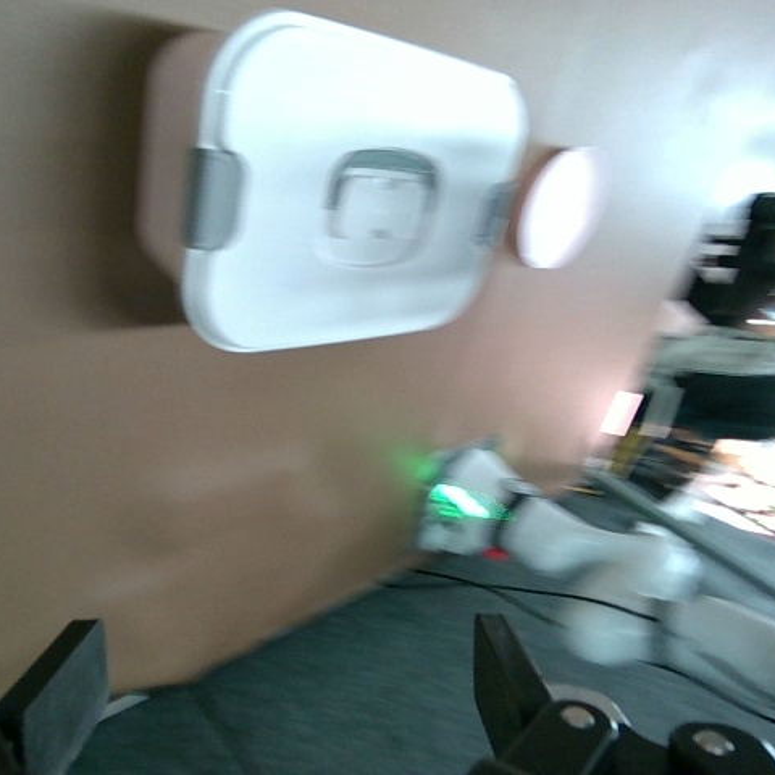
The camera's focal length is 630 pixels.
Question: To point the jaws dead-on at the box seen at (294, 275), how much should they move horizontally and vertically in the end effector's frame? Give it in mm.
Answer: 20 left; 126 up

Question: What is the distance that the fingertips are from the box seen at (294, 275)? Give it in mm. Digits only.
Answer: 360

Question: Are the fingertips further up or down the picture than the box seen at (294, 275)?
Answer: down

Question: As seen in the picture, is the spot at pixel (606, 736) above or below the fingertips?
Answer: below

